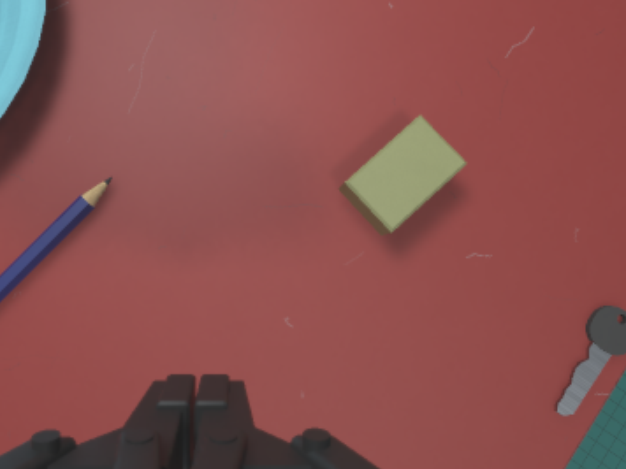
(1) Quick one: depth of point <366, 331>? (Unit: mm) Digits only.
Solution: 244
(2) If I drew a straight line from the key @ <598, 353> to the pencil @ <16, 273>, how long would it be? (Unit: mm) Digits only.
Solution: 246
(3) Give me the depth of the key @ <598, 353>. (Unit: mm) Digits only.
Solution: 250
